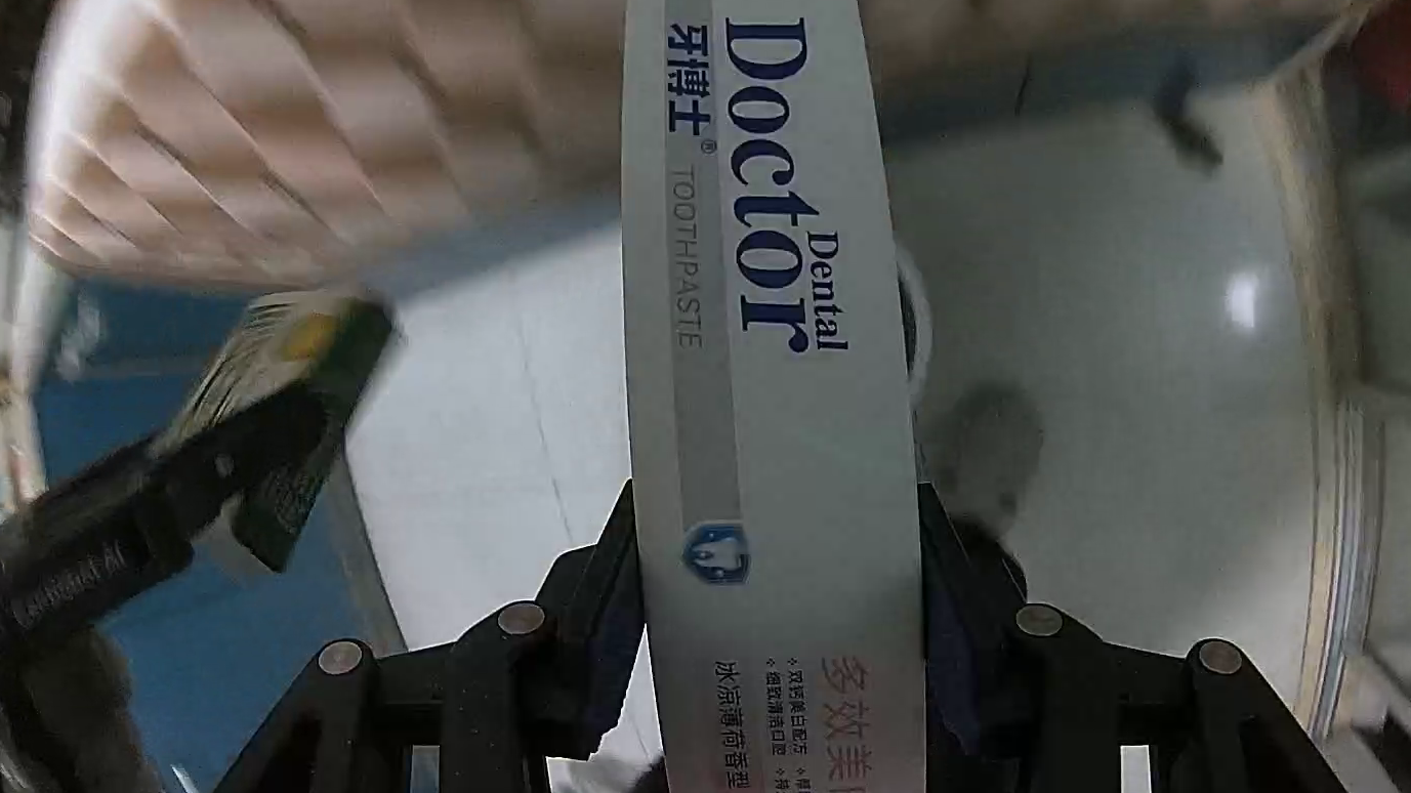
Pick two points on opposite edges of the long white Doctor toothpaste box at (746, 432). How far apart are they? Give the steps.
Real size ~ 4.6 cm
Edges: (629, 439), (911, 424)
Size in pixels = sqrt((911 - 629)**2 + (439 - 424)**2) = 282 px
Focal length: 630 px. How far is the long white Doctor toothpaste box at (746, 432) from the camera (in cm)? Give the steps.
Depth = focal length * real size / size in pixels = 630 * 4.6 / 282 = 10.3 cm
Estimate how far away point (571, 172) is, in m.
0.386
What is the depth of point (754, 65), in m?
0.110
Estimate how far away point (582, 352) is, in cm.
92.7
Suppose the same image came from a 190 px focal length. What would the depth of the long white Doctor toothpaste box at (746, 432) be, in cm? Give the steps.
Depth = focal length * real size / size in pixels = 190 * 4.6 / 282 = 3.1 cm
